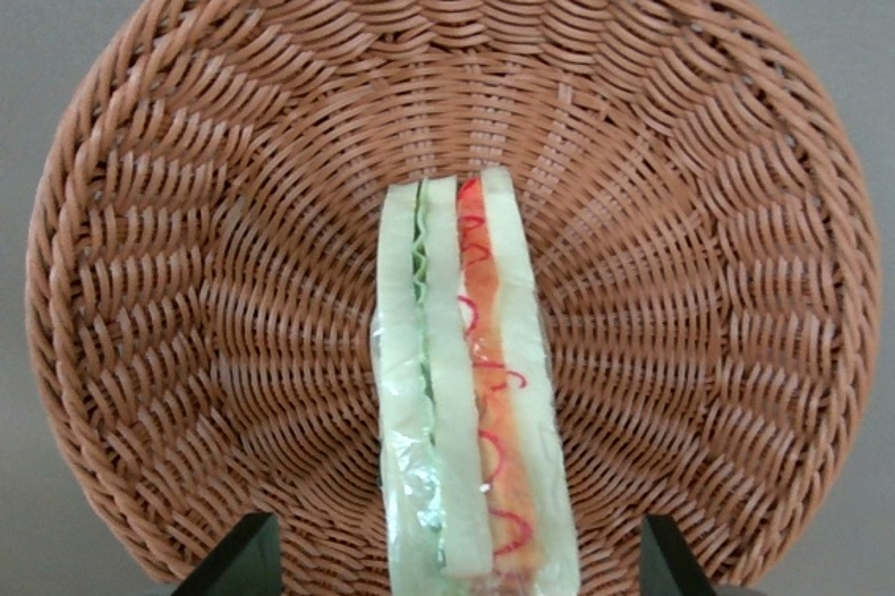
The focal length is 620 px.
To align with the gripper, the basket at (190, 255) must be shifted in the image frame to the right.
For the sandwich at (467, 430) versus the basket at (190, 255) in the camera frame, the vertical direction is down.
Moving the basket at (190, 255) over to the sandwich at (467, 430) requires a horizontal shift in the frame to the right.
